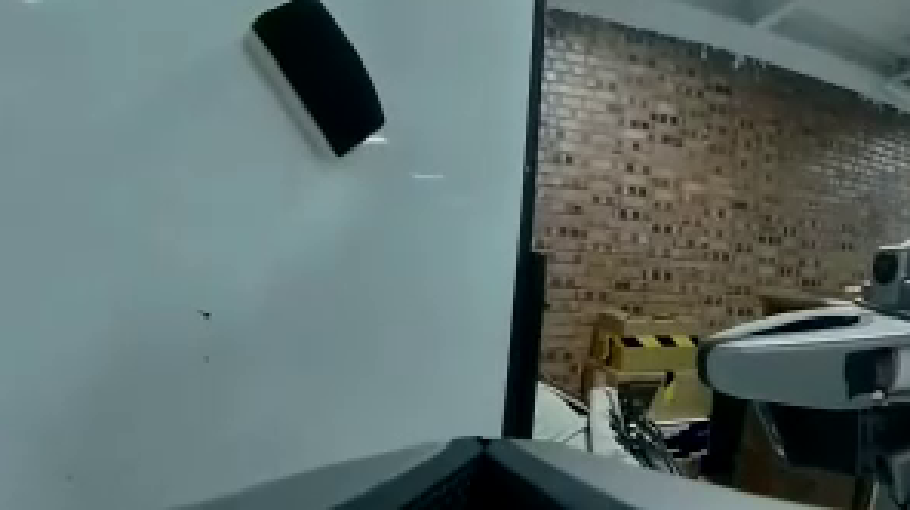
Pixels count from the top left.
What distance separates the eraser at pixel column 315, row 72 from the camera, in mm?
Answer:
Somewhere near 305 millimetres.
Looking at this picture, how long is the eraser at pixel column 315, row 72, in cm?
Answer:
My estimate is 11.3 centimetres.
